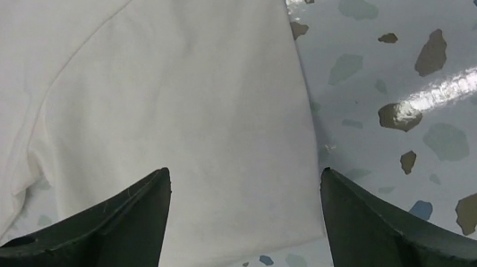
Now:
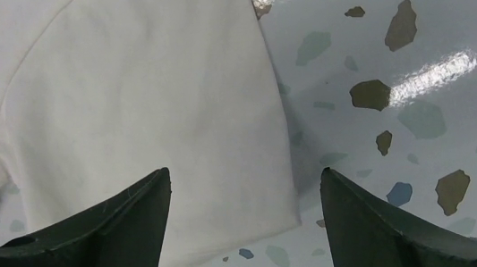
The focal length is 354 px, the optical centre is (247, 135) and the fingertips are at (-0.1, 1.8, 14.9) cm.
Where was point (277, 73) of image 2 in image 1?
[310, 91]
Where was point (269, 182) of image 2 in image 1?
[295, 192]
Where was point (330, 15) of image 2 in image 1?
[364, 40]
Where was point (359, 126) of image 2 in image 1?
[385, 145]
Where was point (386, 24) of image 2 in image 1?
[417, 51]
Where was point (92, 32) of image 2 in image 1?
[135, 42]
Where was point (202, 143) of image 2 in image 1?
[232, 151]
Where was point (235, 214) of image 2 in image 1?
[259, 222]
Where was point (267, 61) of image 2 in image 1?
[300, 77]
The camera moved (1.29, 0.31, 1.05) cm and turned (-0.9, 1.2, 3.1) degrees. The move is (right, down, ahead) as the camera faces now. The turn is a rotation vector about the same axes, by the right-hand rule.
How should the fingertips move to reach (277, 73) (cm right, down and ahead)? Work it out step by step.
Match in image 1: (310, 91)
Lens distortion: small
Corrected for the turn = (310, 91) rotated by (0.9, -1.2, -3.1) degrees = (300, 82)
Disparity in x = 300 - 277 = 23 px
Pixels from centre = 300 - 247 = 53 px
Depth = (focal length · move right - pixels from centre · move ahead) / disparity = (354 · 1.29 - 53 · 1.05) / 23 = (456.66 - 55.65) / 23 = 401.01 / 23 = 17.4 cm
Right of the camera = (x - centre x) · depth / focal length = (277 - 247) · 17.4 / 354 = 1.5 cm
Down from the camera = (y - centre y) · depth / focal length = (73 - 135) · 17.4 / 354 = -3.0 cm
From the fingertips = (right, down, depth) - fingertips = (1.5, -3.0, 17.4) - (-0.1, 1.8, 14.9) = (1.6, -4.8, 2.5) cm
Between the fingers? no
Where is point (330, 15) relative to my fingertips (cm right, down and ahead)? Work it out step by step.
Match in image 1: (364, 40)
Lens distortion: small
Corrected for the turn = (364, 40) rotated by (0.9, -1.2, -3.1) degrees = (351, 29)
Disparity in x = 351 - 330 = 21 px
Pixels from centre = 351 - 247 = 104 px
Depth = (focal length · move right - pixels from centre · move ahead) / disparity = (354 · 1.29 - 104 · 1.05) / 21 = (456.66 - 109.2) / 21 = 347.46 / 21 = 16.5 cm
Right of the camera = (x - centre x) · depth / focal length = (330 - 247) · 16.5 / 354 = 3.9 cm
Down from the camera = (y - centre y) · depth / focal length = (15 - 135) · 16.5 / 354 = -5.6 cm
From the fingertips = (right, down, depth) - fingertips = (3.9, -5.6, 16.5) - (-0.1, 1.8, 14.9) = (4.0, -7.4, 1.6) cm
Between the fingers? no
